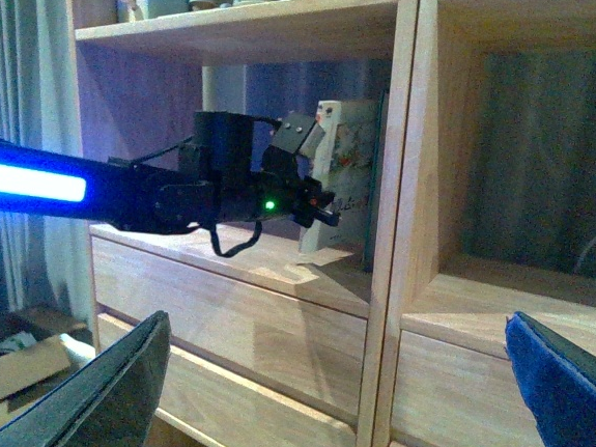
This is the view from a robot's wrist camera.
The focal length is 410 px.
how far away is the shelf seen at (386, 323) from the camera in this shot Approximately 45.8 cm.
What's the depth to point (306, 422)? Approximately 54.4 cm.
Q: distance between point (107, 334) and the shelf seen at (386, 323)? Approximately 55.5 cm.
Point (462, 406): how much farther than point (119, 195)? Approximately 9.7 cm.
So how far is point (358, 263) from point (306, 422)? Approximately 22.7 cm.
